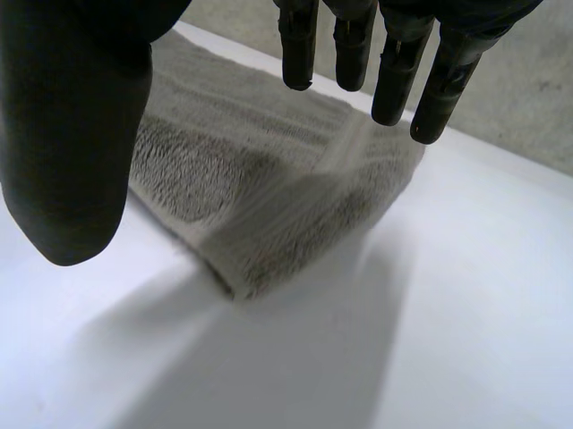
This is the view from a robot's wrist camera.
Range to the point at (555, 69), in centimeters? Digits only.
51.8
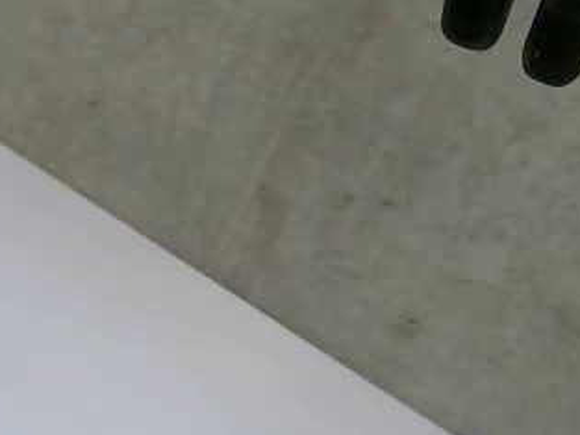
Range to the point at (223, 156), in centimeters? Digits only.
77.2
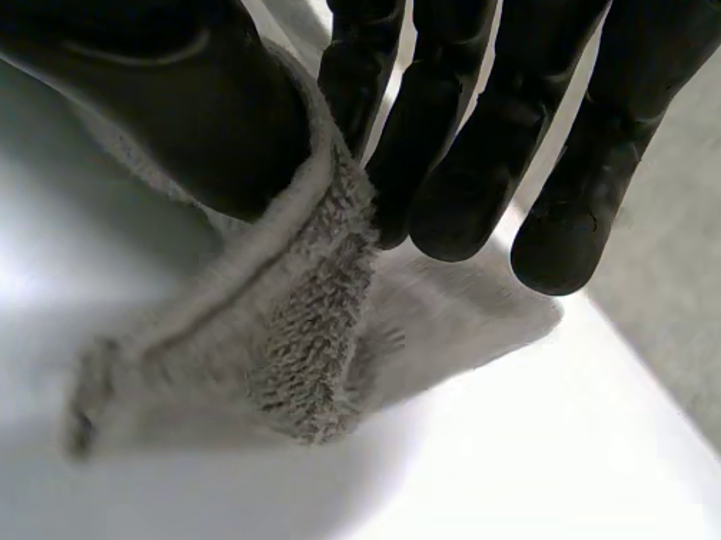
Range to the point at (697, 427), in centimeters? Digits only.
52.4
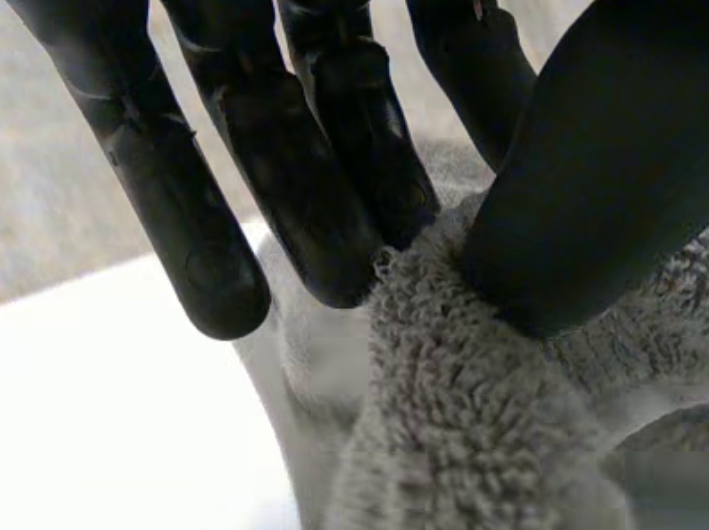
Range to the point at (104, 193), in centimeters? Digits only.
61.4
